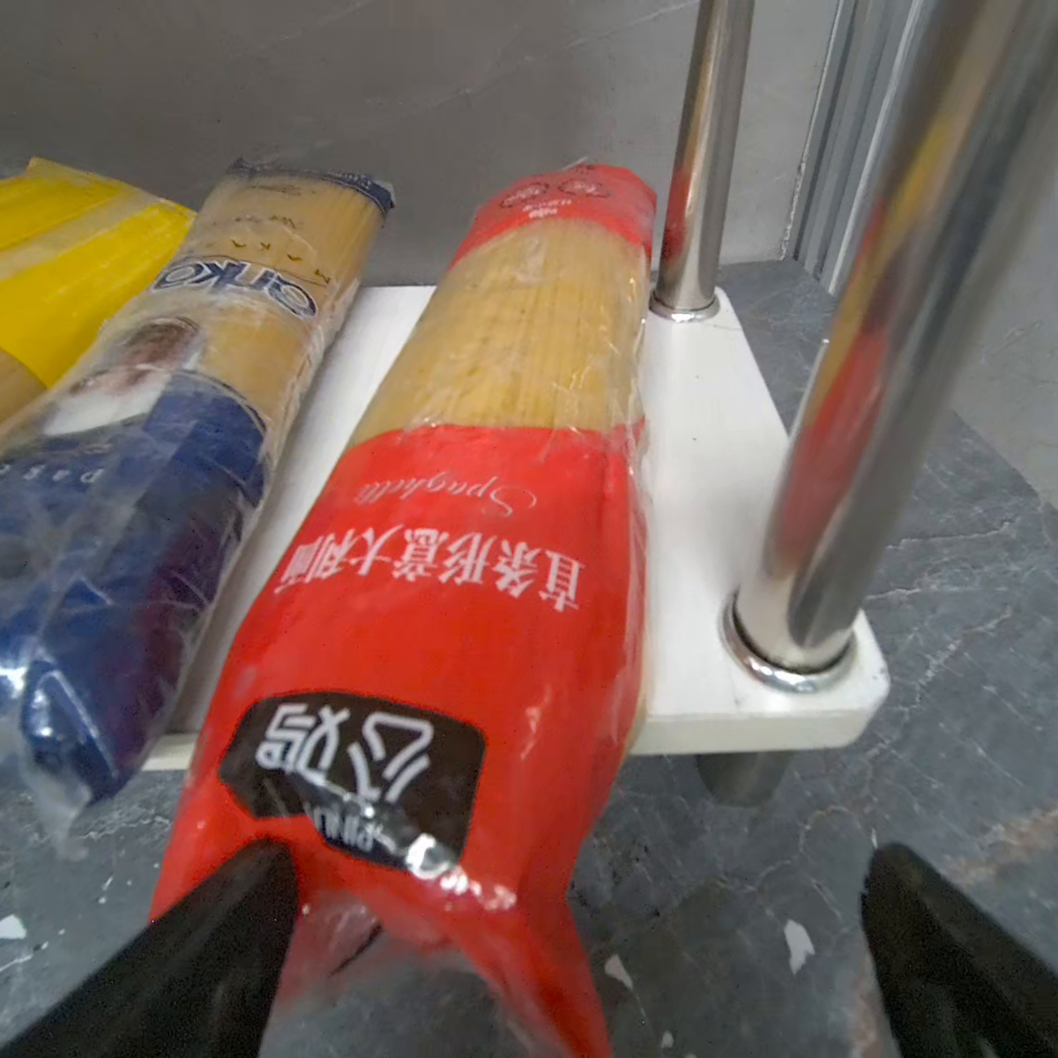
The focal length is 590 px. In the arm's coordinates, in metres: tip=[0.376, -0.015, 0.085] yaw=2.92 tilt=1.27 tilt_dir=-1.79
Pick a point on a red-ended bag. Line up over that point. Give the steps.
Red-ended bag: at (418, 725)
Going straight down, the gripper lands at: (573, 867)
Offset right in the picture: about -0.020 m
Offset up in the picture: about 0.009 m
Picture right, in the arm's axes = (cos(yaw), sin(yaw)) = (cos(2.92), sin(2.92)) = (-0.976, 0.220)
Picture up, in the arm's axes = (-sin(yaw), cos(yaw)) = (-0.220, -0.976)
Move = offset right * picture right + offset up * picture up = -0.020 * (-0.976, 0.220) + 0.009 * (-0.220, -0.976) = (0.018, -0.013) m
New position = tip + move = (0.376, -0.015) + (0.018, -0.013) = (0.394, -0.028) m
Length of the move = sqrt(0.018^2 + (-0.013)^2) = 0.022 m
Lined up before moving (within 0.02 m)? 0.022 >= 0.02, so no
